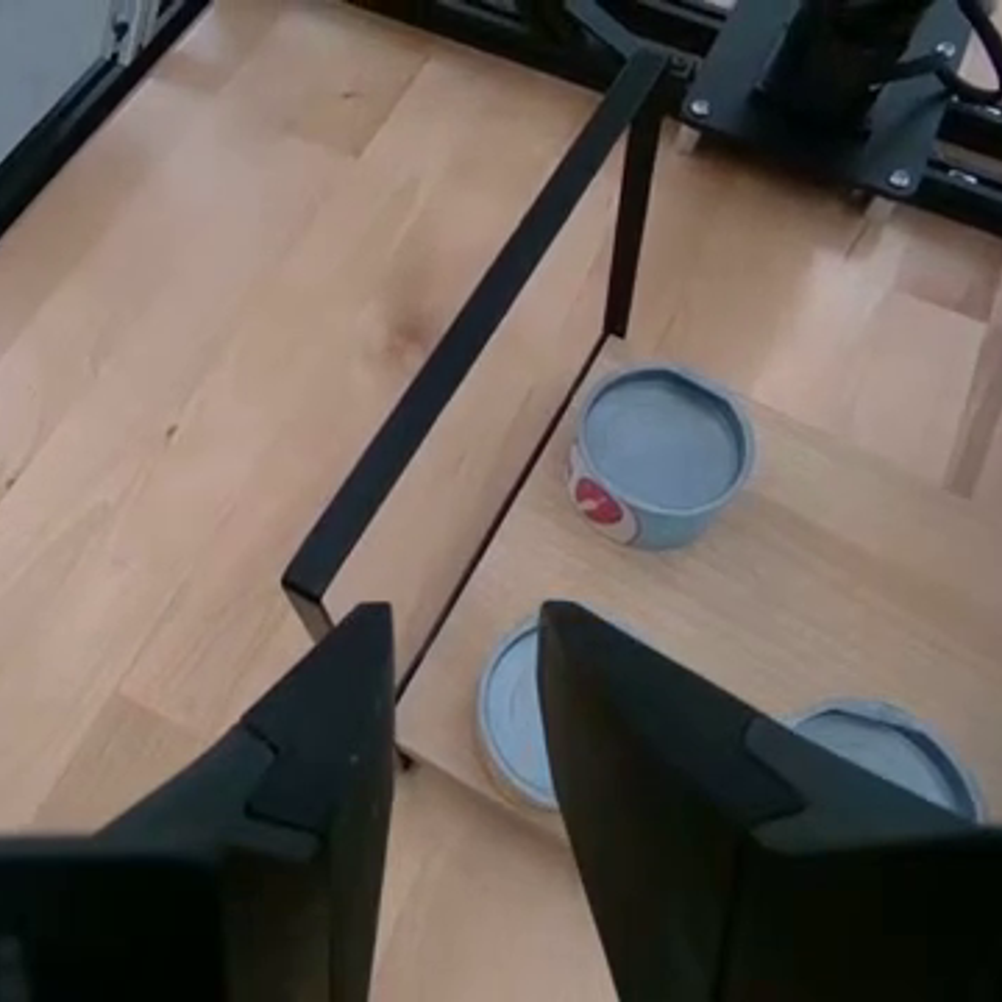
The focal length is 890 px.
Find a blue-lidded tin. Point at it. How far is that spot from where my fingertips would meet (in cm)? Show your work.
Where the fingertips would meet: at (477, 653), depth ≈ 10.9 cm
Blue-lidded tin: at (661, 446), depth ≈ 33.4 cm
Ahead = object depth - fingertip depth = 33.4 - 10.9 = 22.5 cm
Right of the fingertips ≈ 9.1 cm
Down from the fingertips ≈ -3.9 cm
Total distance = √(ahead² + right² + down²) = √(22.5² + 9.1² + (-3.9)²) = 24.6 cm
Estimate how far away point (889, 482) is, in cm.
36.0
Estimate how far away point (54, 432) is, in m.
0.41
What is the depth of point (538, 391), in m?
0.42
